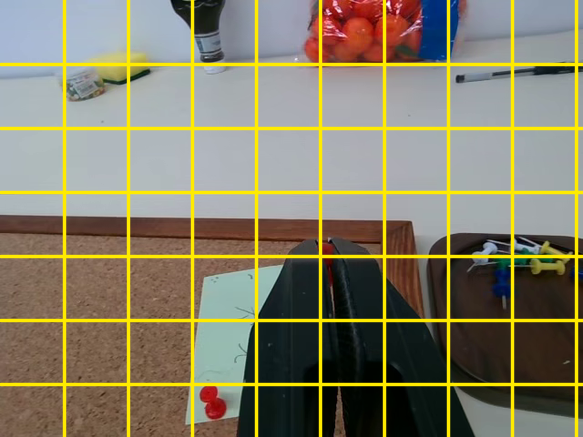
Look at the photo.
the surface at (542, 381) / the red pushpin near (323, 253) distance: 4.5 inches
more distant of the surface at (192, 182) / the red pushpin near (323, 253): the surface at (192, 182)
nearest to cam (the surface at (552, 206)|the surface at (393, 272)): the surface at (393, 272)
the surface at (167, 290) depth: 7.5 inches
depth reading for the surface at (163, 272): 8.0 inches
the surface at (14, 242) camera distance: 9.6 inches
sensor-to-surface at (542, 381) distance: 5.3 inches
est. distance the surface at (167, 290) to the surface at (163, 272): 0.6 inches
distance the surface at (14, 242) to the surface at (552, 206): 14.0 inches
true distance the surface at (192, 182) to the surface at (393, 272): 7.4 inches
